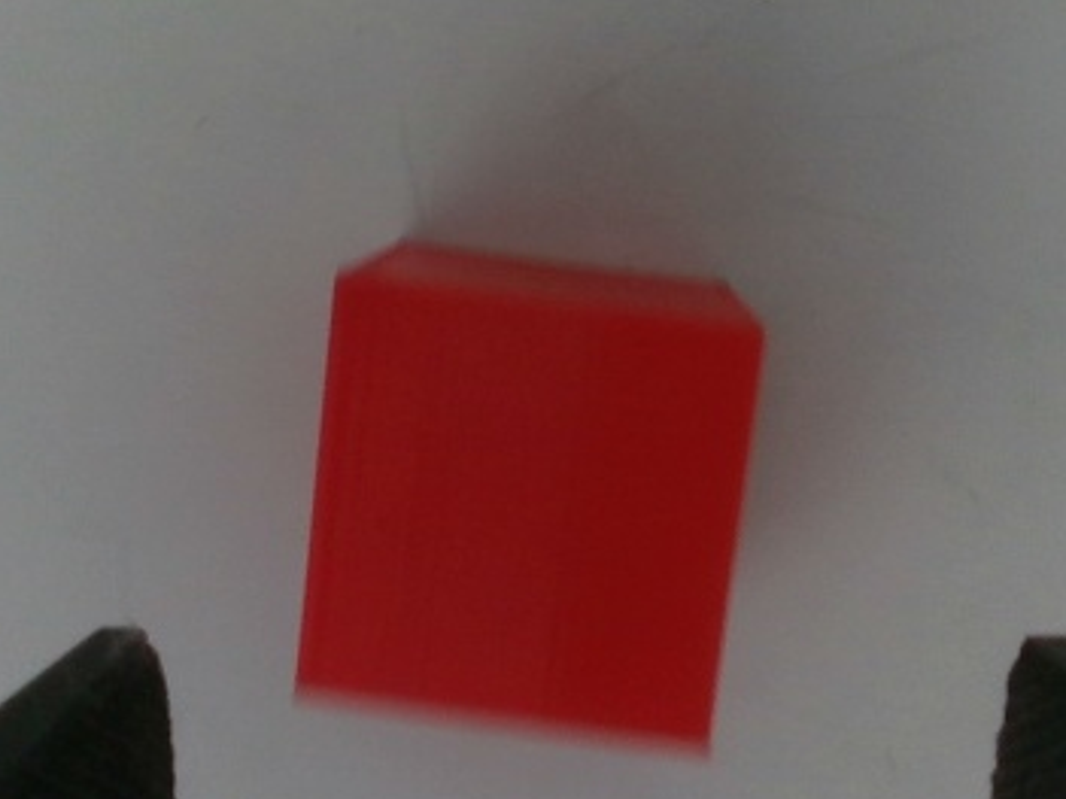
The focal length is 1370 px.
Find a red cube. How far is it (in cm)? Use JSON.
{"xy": [533, 496], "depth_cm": 16.3}
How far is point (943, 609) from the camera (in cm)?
21.1
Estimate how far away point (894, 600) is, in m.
0.211
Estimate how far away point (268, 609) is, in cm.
21.5
